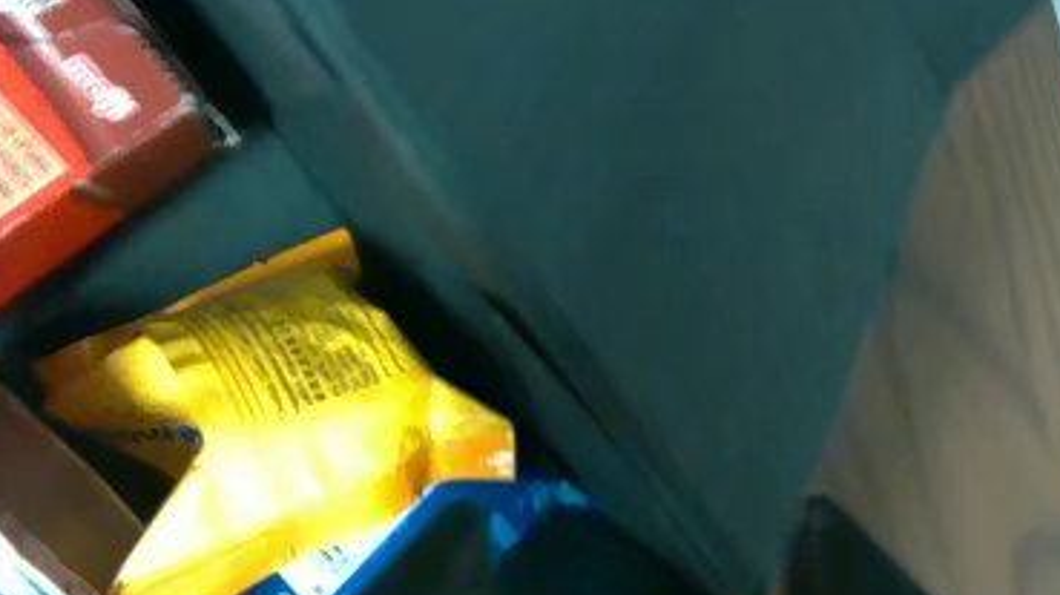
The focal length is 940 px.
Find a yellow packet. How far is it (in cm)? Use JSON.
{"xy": [265, 389], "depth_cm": 15.4}
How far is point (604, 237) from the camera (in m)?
0.16
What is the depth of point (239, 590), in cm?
15.2
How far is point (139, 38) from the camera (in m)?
0.15
